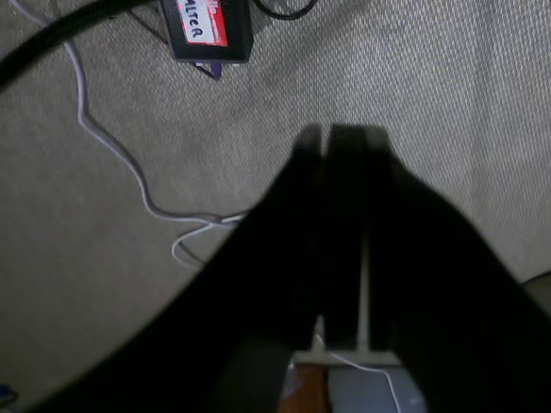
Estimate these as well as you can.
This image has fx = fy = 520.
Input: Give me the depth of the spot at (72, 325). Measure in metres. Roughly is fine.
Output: 1.36 metres
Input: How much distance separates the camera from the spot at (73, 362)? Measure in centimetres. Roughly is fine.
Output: 152 centimetres
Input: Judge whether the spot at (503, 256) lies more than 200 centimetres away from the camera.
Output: no
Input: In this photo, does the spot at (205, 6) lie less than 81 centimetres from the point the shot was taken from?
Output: yes
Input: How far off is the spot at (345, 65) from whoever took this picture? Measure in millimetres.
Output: 735 millimetres
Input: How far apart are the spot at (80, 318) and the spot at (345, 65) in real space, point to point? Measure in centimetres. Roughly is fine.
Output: 94 centimetres
